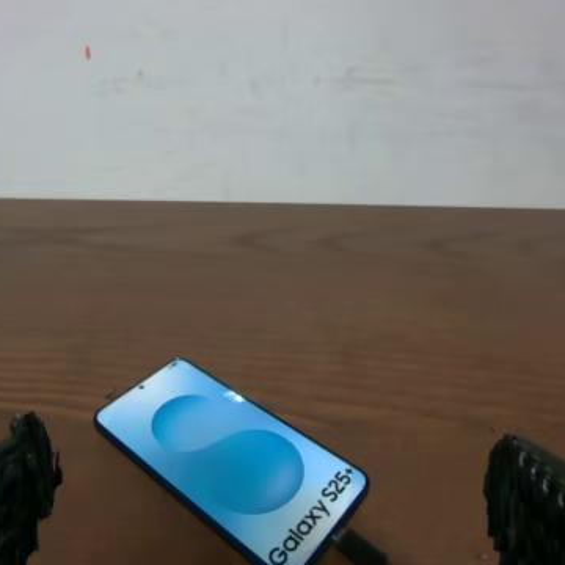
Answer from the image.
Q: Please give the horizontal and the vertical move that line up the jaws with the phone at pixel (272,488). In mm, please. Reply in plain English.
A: About 1 mm right and 144 mm down.
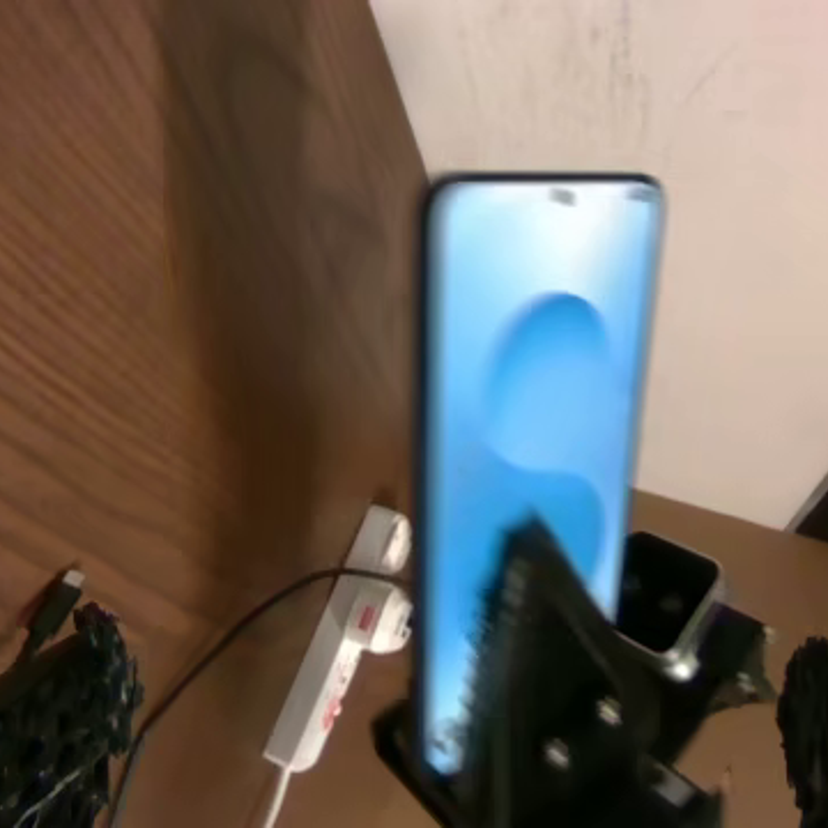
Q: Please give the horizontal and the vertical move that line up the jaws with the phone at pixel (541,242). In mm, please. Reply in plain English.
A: About 19 mm right and 32 mm up.
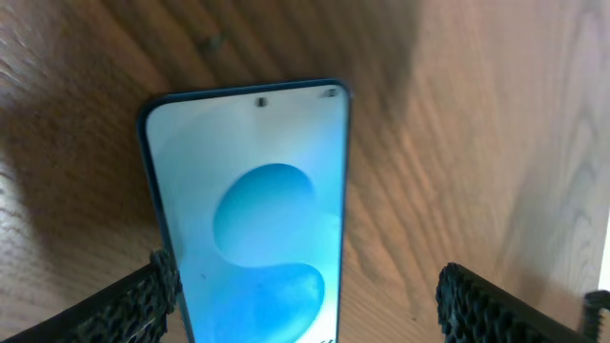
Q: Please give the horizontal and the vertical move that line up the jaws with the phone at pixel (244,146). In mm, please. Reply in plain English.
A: About 20 mm left and 34 mm up.
